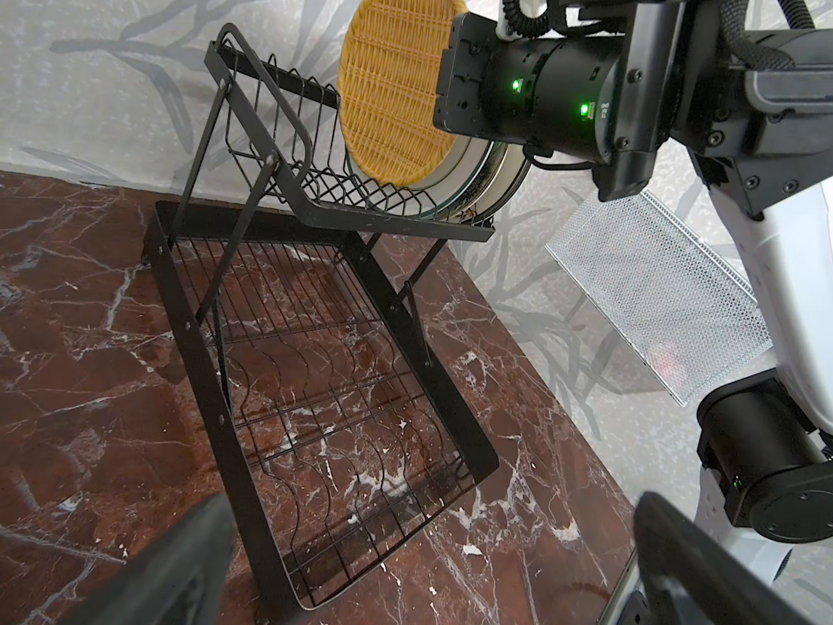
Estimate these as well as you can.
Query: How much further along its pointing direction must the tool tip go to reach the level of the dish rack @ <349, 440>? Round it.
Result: 0.28 m
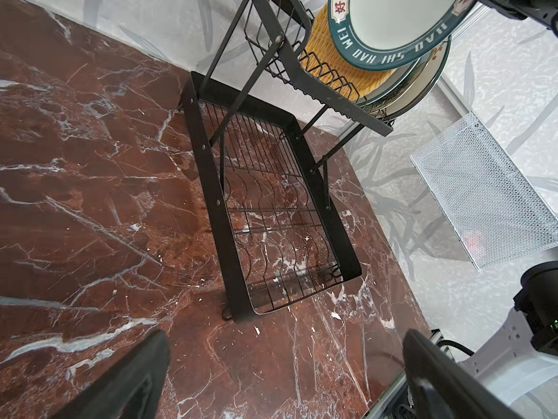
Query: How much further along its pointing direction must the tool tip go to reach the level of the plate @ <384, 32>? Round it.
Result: 0.32 m
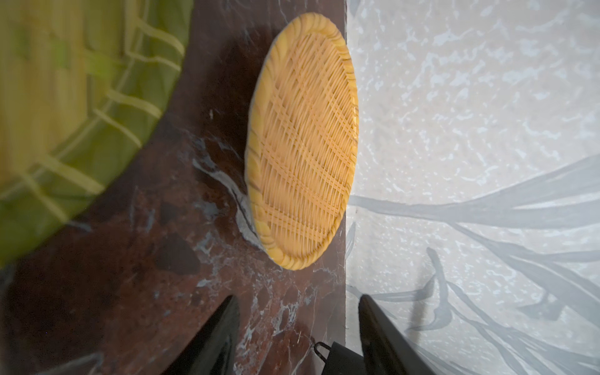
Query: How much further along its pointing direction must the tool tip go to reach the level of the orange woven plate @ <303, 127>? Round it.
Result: 0.11 m
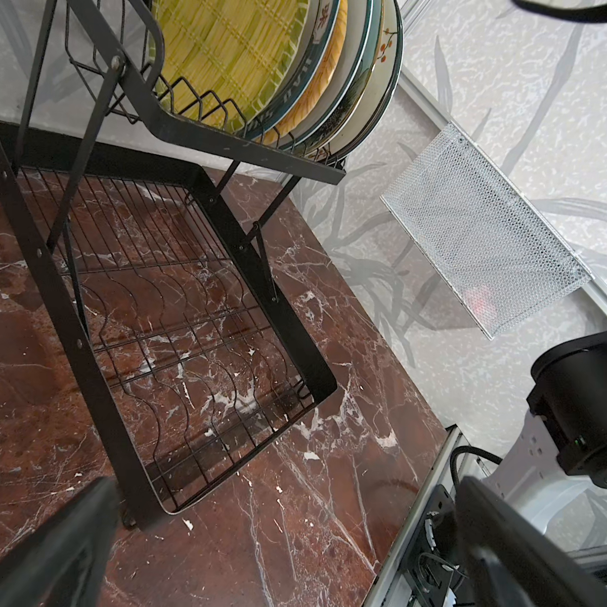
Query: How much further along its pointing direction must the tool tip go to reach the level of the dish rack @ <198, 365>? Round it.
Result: 0.29 m
